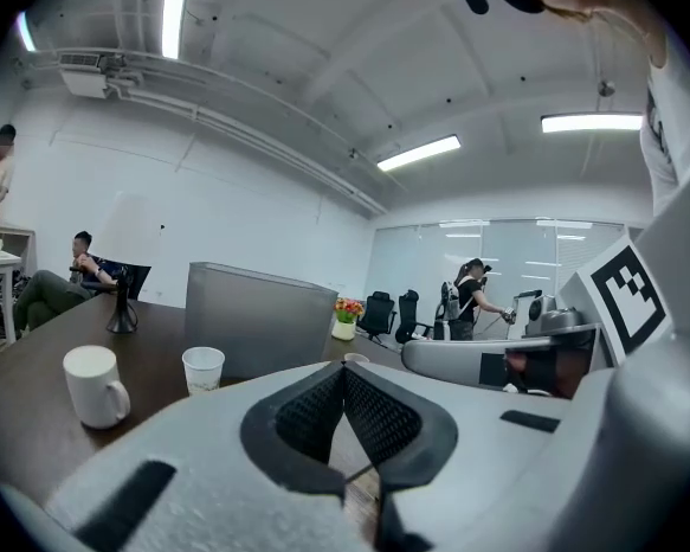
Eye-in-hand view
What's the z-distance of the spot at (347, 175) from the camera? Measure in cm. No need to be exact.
332
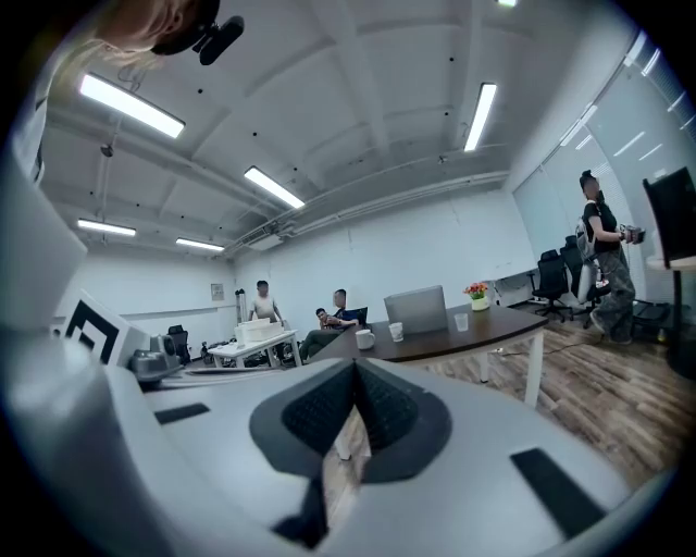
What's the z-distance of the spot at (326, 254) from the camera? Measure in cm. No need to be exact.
394
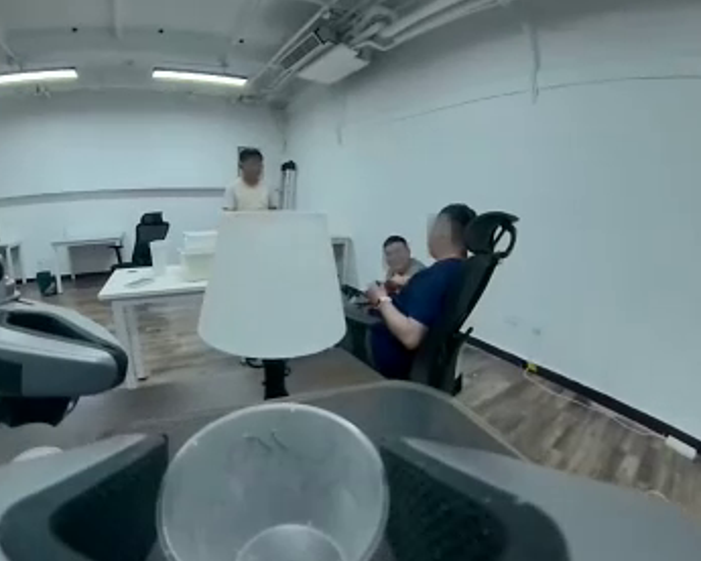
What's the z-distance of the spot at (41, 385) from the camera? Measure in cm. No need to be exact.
10
